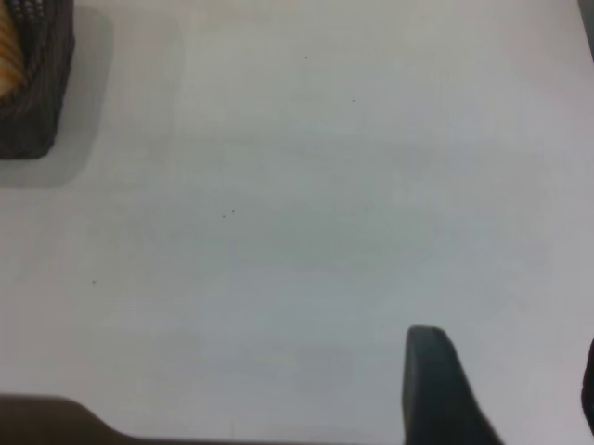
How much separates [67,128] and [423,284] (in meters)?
0.333

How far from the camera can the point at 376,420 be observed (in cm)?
40.7

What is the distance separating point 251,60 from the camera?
540 millimetres

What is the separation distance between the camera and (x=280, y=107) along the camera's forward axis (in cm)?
51.9

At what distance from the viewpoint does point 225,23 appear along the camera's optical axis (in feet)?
1.830

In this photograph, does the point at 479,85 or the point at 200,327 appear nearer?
the point at 200,327

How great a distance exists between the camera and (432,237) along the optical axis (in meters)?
0.470

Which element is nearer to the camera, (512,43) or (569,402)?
(569,402)

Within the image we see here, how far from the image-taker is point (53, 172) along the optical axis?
1.572 feet

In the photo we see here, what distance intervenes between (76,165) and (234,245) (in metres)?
0.154

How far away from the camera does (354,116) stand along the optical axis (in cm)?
51.8

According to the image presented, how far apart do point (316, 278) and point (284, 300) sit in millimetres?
31

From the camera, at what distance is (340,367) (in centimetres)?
42.1

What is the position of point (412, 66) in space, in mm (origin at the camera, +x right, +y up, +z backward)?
(116, 155, -546)

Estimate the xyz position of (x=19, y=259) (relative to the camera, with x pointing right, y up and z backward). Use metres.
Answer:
(-0.214, -0.025, -0.446)

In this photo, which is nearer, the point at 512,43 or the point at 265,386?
the point at 265,386

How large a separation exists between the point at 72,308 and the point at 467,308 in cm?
30.4
